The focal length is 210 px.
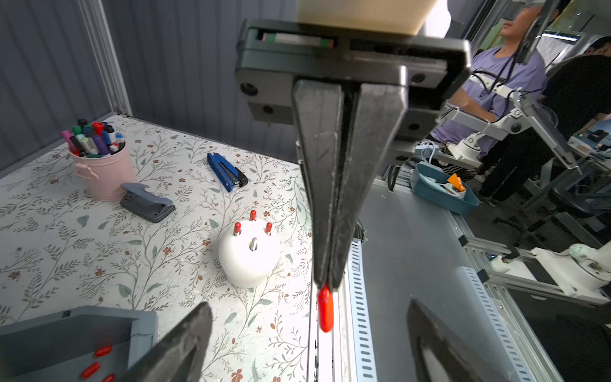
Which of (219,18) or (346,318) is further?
(219,18)

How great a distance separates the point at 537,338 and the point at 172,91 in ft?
4.056

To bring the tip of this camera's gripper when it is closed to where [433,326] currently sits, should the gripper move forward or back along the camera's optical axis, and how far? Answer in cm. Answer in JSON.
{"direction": "back", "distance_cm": 2.0}

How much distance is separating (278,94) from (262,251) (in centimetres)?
33.1

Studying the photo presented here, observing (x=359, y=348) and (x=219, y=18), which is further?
(x=219, y=18)

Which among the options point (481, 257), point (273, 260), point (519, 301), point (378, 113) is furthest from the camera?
point (481, 257)

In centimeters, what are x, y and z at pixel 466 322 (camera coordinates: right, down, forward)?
(38.8, 29.7, 51.4)

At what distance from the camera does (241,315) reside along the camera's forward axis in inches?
15.87

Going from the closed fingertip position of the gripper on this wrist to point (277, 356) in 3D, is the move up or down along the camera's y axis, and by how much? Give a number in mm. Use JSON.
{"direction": "down", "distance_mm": 221}

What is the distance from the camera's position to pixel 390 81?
3.44 inches

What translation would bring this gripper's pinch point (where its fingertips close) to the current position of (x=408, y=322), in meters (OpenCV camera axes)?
(0.044, 0.003, -0.003)

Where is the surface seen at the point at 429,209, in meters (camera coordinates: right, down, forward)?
(0.462, 0.066, 0.801)

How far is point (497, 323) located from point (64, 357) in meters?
0.853

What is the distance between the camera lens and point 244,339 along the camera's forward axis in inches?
14.93

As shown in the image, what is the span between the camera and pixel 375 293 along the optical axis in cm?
50.6

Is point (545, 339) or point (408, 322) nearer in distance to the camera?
point (408, 322)

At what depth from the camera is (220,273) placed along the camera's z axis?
1.467 feet

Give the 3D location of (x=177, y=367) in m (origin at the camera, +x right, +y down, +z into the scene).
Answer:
(-0.044, 0.057, 0.074)

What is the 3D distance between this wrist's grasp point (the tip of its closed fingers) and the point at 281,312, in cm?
37.8

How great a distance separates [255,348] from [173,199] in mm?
385

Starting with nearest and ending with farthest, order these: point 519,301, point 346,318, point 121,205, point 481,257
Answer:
point 346,318 → point 121,205 → point 519,301 → point 481,257

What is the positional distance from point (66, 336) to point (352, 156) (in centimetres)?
42.2

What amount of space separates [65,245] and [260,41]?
0.567 meters

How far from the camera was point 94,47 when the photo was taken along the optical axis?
2.092 feet

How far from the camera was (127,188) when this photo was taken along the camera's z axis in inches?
18.37

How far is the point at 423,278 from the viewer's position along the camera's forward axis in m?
0.572

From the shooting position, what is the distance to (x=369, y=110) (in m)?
0.087
